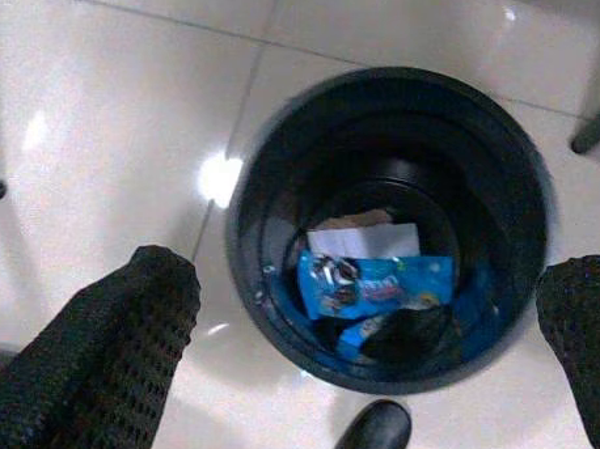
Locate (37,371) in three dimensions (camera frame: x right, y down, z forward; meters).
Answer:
(-0.032, 0.018, 0.065)

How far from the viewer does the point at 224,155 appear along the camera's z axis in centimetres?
66.1

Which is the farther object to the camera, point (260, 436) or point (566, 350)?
point (260, 436)

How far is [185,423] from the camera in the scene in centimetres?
61.6

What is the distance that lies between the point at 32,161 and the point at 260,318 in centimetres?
45.1

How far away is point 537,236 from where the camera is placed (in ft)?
1.246

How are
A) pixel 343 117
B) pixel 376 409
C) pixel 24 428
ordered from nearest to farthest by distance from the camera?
pixel 24 428 < pixel 343 117 < pixel 376 409

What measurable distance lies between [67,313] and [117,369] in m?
0.012

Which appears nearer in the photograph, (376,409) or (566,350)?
(566,350)

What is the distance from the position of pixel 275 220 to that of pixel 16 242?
37.3cm

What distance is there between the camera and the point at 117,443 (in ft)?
0.238

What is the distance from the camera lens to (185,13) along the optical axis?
695 mm

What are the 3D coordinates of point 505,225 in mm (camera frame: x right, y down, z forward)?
(179, 1, 449)

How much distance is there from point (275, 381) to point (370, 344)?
0.411 feet

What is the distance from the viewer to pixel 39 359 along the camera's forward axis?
0.221 feet

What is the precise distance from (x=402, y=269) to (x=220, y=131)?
0.284 meters

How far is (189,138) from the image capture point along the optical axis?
0.669 meters

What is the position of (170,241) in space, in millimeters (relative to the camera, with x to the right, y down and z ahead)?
(-157, 21, 653)

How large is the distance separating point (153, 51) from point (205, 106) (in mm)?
103

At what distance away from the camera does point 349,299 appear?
56.6cm

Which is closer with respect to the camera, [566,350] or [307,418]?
[566,350]

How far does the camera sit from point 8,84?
70.8 centimetres

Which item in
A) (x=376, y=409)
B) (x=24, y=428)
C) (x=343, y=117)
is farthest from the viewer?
(x=376, y=409)
